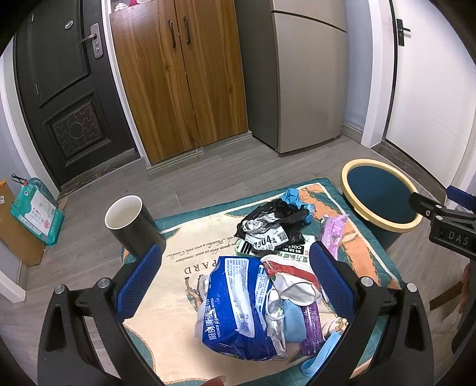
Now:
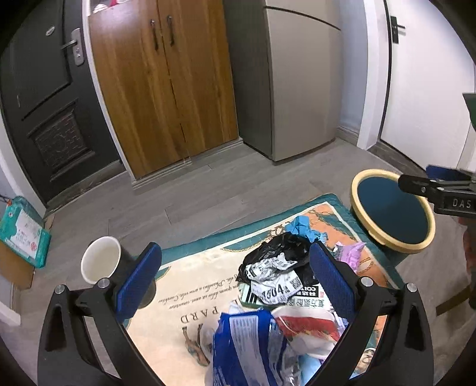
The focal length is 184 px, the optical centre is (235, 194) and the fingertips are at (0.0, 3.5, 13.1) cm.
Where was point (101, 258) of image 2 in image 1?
[125, 211]
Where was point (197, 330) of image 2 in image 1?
[198, 280]
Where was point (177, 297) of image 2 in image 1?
[183, 252]
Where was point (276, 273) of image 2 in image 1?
[266, 227]
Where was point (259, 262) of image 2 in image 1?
[253, 219]
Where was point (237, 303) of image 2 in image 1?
[234, 254]
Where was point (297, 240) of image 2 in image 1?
[286, 206]
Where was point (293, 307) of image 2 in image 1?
[279, 257]
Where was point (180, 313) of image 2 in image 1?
[184, 265]
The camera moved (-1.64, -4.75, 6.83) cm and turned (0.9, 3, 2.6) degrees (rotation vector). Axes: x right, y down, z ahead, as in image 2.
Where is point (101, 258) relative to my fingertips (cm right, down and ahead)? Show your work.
Same point in image 1: (125, 211)
Lens distortion: too large to triangulate
Depth by eye ≈ 20.6 cm
Right of the camera ≈ -20.1 cm
Down from the camera ≈ 9.5 cm
Offset = (right, down, depth) − fingertips = (-20.1, 9.5, 20.6) − (0.0, 3.5, 13.1) = (-20.1, 6.0, 7.5) cm
Between the fingers? no
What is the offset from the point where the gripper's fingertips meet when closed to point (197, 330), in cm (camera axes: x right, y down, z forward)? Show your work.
Same point in image 1: (198, 280)
Lens distortion: too large to triangulate
Depth by eye ≈ 21.5 cm
Right of the camera ≈ -5.7 cm
Down from the camera ≈ 20.5 cm
Offset = (right, down, depth) − fingertips = (-5.7, 20.5, 21.5) − (0.0, 3.5, 13.1) = (-5.7, 17.0, 8.4) cm
Between the fingers? no
